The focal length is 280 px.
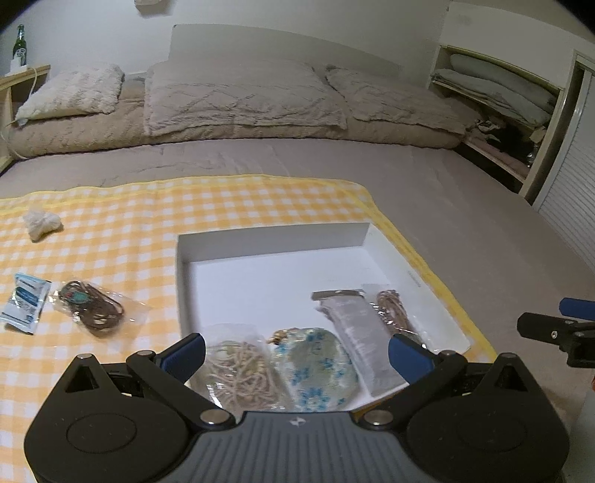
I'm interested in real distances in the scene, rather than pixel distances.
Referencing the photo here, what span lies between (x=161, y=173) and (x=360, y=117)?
2.477 ft

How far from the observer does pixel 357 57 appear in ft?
3.393

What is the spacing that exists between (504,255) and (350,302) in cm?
53.2

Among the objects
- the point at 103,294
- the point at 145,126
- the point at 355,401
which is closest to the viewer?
the point at 355,401

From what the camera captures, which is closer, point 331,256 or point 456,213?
point 331,256

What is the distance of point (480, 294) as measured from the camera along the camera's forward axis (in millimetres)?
447

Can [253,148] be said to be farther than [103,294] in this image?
Yes

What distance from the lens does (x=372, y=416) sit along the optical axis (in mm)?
60

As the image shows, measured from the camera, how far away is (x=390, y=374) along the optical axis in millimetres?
281

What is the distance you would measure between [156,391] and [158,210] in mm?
469

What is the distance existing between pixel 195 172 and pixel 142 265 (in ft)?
1.025

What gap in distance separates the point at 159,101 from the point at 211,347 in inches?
31.19

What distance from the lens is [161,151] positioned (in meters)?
0.657

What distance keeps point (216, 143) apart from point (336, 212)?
44.9 cm

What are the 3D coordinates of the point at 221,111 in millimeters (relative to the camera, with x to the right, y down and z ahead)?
(-233, -496, 733)

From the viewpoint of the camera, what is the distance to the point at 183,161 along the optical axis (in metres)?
0.620

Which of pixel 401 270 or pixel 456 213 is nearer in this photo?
pixel 401 270

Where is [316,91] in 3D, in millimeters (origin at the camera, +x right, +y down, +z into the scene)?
(69, -657, 858)

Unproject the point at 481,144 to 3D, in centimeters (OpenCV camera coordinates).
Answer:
(96.2, -66.7, 110.4)

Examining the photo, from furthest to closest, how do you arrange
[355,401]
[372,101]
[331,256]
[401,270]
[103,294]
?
[372,101] > [331,256] > [401,270] > [103,294] > [355,401]

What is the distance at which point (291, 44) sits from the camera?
35.73 inches

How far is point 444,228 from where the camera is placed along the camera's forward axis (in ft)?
1.981

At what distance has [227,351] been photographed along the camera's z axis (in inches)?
10.14
